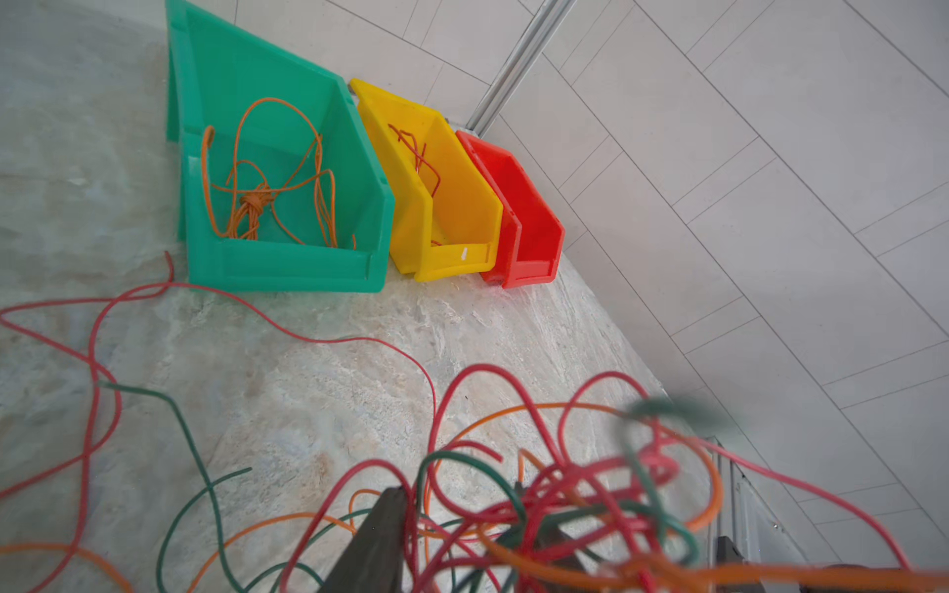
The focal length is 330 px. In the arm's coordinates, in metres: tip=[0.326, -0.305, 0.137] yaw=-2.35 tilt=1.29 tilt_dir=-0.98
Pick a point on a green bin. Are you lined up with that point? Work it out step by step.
Green bin: at (287, 268)
Spot straight below the gripper: (318, 564)
Gap right in the picture ≈ -0.072 m
Gap up in the picture ≈ 0.133 m
Picture right, in the arm's axes = (cos(yaw), sin(yaw)) = (cos(-2.35), sin(-2.35)) = (-0.703, -0.711)
Picture up, in the arm's axes = (-sin(yaw), cos(yaw)) = (0.711, -0.703)
Move = gap right × picture right + gap up × picture up = -0.072 × (-0.703, -0.711) + 0.133 × (0.711, -0.703) = (0.145, -0.042) m
Target = tip + move = (0.326, -0.305) + (0.145, -0.042) = (0.471, -0.347) m
Distance to move = √(0.145² + (-0.042)²) = 0.151 m
Lined up (within 0.02 m)? 0.151 ≥ 0.02, so no
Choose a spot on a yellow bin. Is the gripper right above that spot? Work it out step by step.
Yellow bin: at (462, 257)
Spot straight below the gripper: (318, 564)
Gap right in the picture ≈ 0.059 m
Gap up in the picture ≈ 0.235 m
Picture right, in the arm's axes = (cos(yaw), sin(yaw)) = (cos(-2.35), sin(-2.35)) = (-0.703, -0.711)
Picture up, in the arm's axes = (-sin(yaw), cos(yaw)) = (0.711, -0.703)
Move = gap right × picture right + gap up × picture up = 0.059 × (-0.703, -0.711) + 0.235 × (0.711, -0.703) = (0.126, -0.207) m
Target = tip + move = (0.326, -0.305) + (0.126, -0.207) = (0.452, -0.512) m
Distance to move = √(0.126² + (-0.207)²) = 0.242 m
Lined up (within 0.02 m)? 0.242 ≥ 0.02, so no
